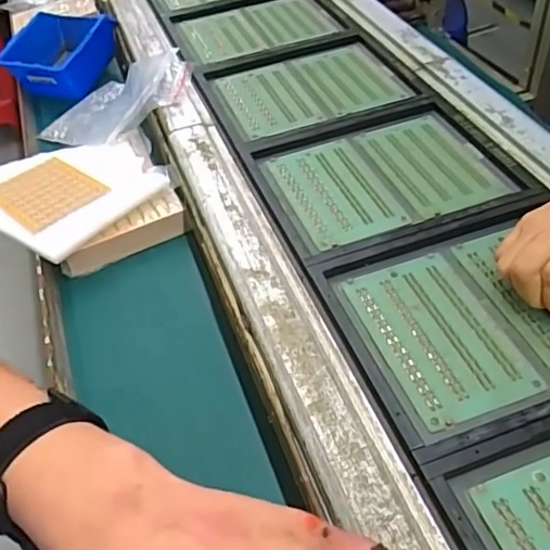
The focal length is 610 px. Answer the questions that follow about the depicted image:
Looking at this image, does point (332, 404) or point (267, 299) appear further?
point (267, 299)

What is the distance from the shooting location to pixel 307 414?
1.254 ft

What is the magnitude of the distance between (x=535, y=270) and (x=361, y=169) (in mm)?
213

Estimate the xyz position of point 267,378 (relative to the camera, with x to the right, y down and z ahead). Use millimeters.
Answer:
(-5, 70, 414)

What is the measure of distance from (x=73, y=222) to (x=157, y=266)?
0.287ft

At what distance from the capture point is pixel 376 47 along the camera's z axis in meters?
0.721

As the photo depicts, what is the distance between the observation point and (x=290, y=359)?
412 mm

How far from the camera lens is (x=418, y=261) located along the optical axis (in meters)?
0.477

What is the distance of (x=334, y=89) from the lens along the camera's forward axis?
68.3cm

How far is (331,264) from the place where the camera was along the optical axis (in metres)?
0.478

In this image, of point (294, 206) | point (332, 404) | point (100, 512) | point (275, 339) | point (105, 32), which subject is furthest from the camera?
point (105, 32)

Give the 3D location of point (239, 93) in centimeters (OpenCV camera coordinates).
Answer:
(-4.1, -20.5, 69.3)

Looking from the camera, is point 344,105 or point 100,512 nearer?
point 100,512

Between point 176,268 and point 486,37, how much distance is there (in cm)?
198.4

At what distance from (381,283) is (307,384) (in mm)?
112

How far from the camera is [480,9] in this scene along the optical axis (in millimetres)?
2373

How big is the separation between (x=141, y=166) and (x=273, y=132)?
14.3 centimetres

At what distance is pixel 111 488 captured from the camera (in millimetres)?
246

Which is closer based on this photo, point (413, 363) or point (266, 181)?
point (413, 363)

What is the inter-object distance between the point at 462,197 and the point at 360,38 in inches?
12.23

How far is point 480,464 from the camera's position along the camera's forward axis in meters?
0.358

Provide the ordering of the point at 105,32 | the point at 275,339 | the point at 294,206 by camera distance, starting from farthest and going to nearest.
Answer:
1. the point at 105,32
2. the point at 294,206
3. the point at 275,339

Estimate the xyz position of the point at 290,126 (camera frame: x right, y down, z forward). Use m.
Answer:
(0.016, -0.153, 0.628)
